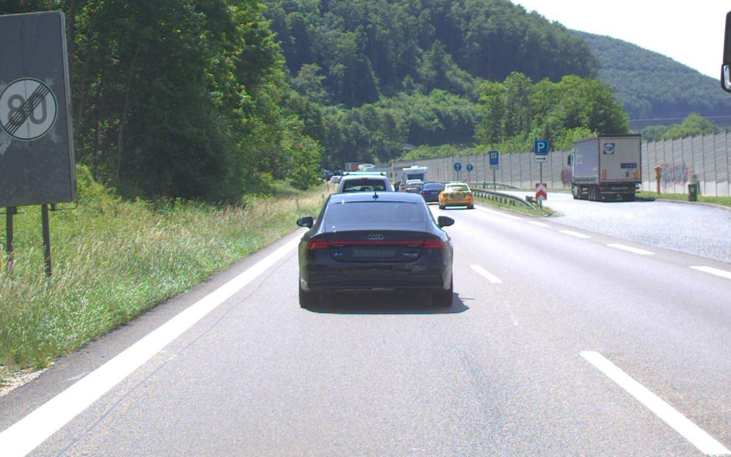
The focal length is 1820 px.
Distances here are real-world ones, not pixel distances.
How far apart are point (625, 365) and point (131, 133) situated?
2068 inches

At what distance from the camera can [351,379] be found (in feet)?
45.8

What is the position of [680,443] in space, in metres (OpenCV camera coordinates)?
(1.87, 1.27, 10.78)

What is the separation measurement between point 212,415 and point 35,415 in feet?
3.77

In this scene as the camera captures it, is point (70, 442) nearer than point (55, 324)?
Yes

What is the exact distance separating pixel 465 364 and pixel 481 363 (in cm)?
15

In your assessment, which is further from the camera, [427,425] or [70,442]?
[427,425]

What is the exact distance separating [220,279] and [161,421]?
56.1 feet

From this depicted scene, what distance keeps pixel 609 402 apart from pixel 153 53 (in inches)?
2130

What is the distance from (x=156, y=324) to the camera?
762 inches

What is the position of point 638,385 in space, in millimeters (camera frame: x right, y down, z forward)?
(2085, 1184, 13879)

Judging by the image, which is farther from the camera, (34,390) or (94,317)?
(94,317)

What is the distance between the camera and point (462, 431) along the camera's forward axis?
11.2 metres

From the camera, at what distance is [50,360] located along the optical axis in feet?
49.6

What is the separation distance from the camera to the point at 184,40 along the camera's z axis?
214 ft

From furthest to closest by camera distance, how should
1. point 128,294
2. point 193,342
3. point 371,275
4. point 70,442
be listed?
point 371,275 > point 128,294 > point 193,342 > point 70,442

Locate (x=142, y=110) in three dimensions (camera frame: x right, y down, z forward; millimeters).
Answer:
(-7998, -4199, 65125)

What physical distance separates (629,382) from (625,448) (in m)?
3.41

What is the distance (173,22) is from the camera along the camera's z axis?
66.2 metres

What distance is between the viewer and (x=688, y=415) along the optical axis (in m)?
12.1

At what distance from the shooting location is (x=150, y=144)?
222 ft

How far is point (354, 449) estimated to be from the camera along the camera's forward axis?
10441 mm

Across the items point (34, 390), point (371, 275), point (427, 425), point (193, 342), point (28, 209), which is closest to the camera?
point (427, 425)
